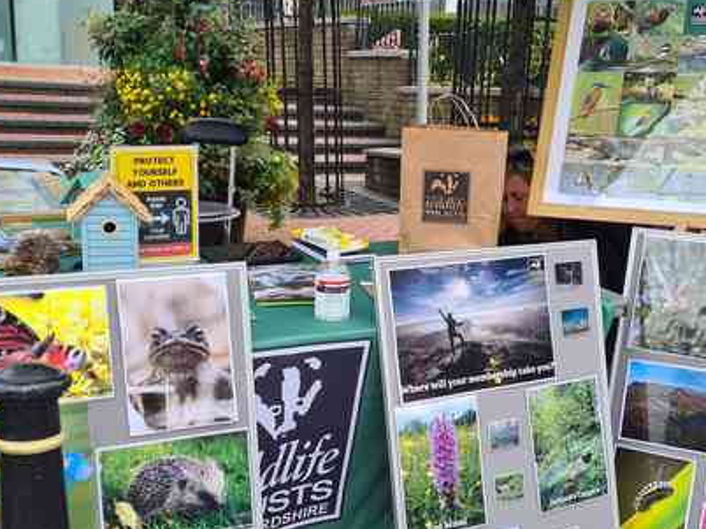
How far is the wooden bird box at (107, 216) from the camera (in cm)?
248.4
